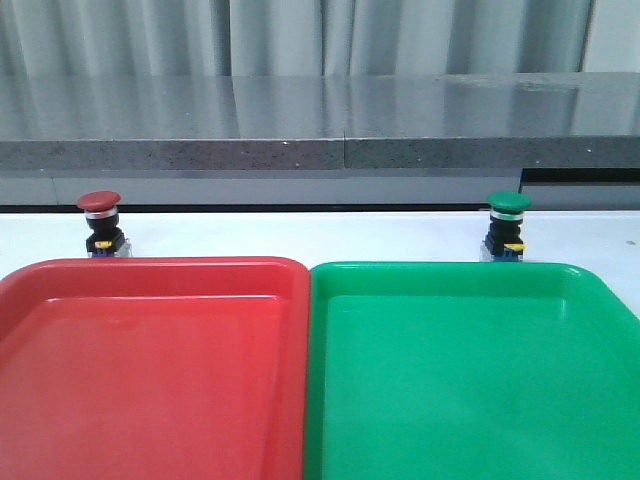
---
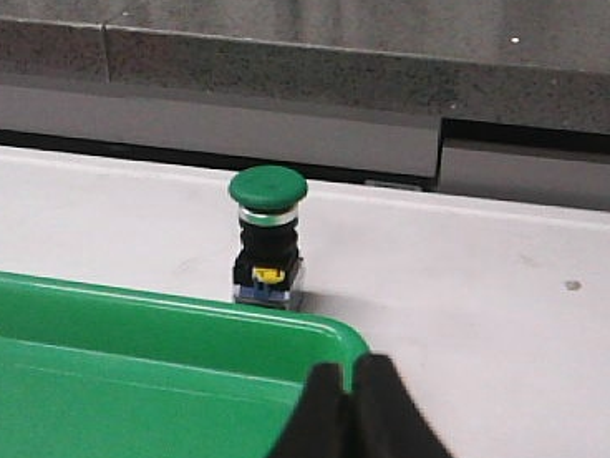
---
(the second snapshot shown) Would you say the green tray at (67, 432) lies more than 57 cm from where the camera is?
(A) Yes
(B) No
(B) No
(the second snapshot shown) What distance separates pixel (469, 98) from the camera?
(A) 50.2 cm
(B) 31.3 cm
(A) 50.2 cm
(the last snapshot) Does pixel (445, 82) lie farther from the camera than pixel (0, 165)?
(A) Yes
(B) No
(B) No
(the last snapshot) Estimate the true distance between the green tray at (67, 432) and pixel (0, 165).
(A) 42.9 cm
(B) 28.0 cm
(B) 28.0 cm
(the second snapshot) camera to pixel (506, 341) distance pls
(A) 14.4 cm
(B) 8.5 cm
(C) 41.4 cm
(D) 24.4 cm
(C) 41.4 cm
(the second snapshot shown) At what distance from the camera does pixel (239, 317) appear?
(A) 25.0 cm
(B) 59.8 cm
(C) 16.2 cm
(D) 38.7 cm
(D) 38.7 cm
